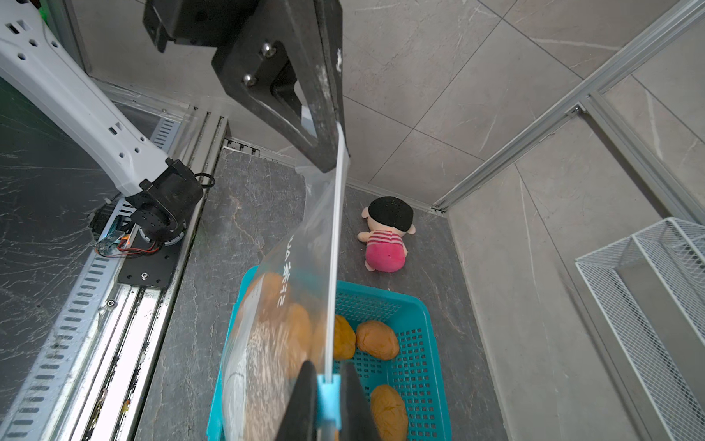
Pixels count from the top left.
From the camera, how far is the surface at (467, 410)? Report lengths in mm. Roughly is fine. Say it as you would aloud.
five hundred seventy millimetres

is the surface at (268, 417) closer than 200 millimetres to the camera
yes

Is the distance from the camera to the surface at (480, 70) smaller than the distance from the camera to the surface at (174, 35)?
no

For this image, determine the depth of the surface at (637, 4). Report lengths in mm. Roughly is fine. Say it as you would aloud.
five hundred thirty millimetres

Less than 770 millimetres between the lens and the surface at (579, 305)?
yes

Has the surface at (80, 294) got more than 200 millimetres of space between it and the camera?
yes

